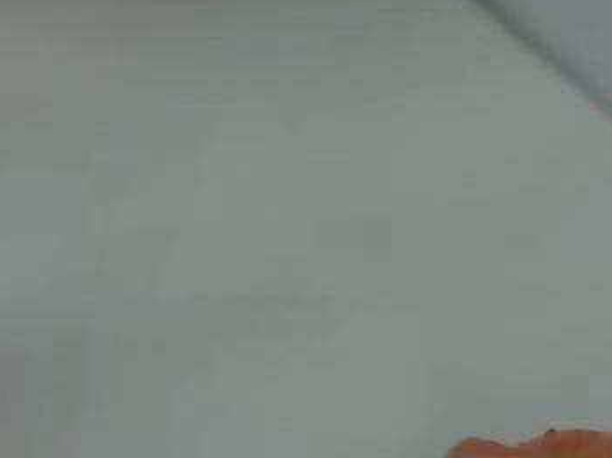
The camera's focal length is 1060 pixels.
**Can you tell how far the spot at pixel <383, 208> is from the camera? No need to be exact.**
0.50m

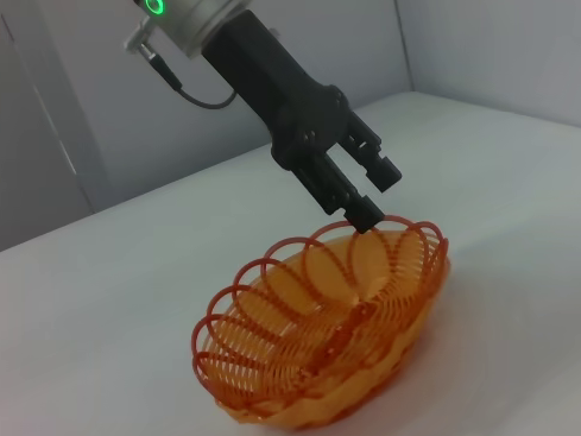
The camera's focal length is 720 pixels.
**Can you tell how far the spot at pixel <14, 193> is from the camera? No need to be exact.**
1.05m

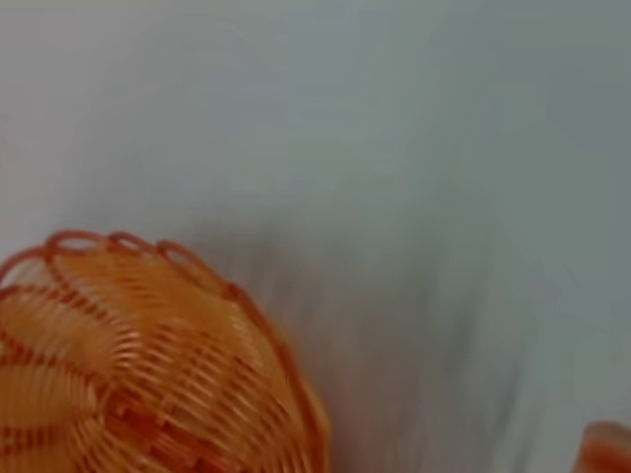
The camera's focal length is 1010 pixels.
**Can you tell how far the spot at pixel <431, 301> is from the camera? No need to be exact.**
0.32m

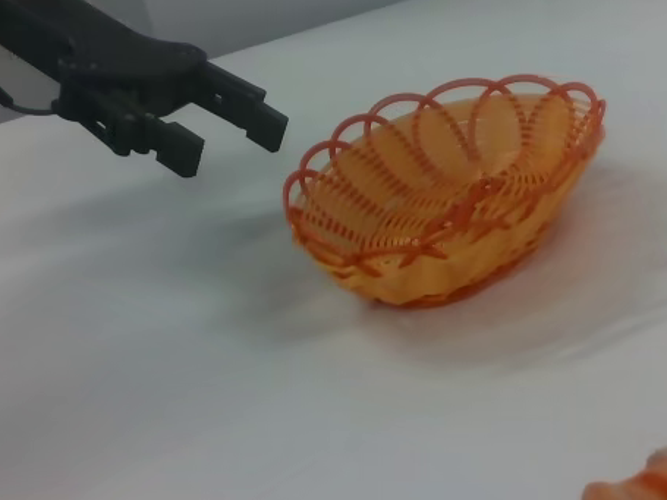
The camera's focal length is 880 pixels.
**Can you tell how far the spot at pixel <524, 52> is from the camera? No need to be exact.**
0.66m

